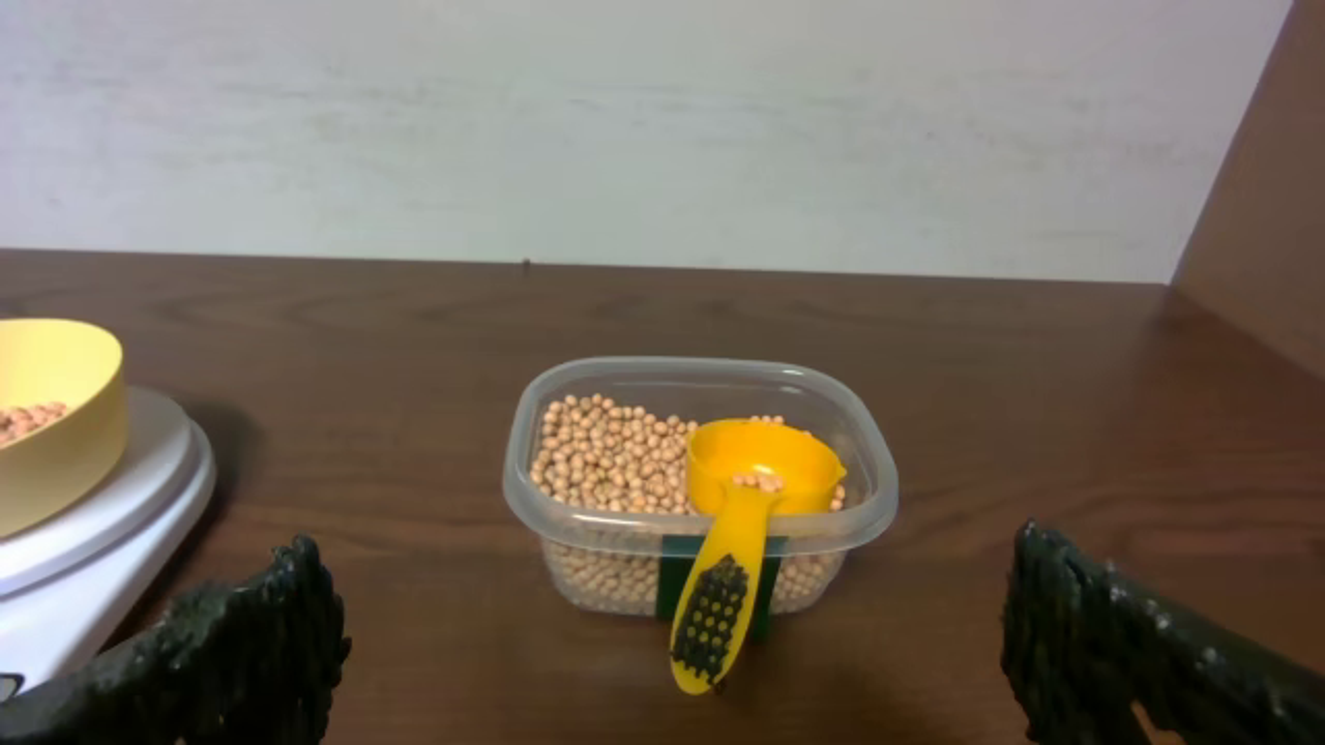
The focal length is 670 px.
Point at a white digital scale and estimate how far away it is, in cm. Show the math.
Location: (79, 561)
Edges: (49, 520), (139, 593)
Apparent size = sqrt((139 - 49)^2 + (593 - 520)^2) = 116 px
Actual size ≈ 4.5 cm
Distance = focal length * actual size / apparent size = 670 * 4.5 / 116 = 26.0 cm
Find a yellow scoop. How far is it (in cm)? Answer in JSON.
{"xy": [738, 448], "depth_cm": 30.6}
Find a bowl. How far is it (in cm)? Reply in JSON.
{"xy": [63, 354], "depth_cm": 30.7}
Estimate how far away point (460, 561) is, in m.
0.311
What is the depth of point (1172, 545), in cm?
35.4
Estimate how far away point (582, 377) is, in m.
0.322
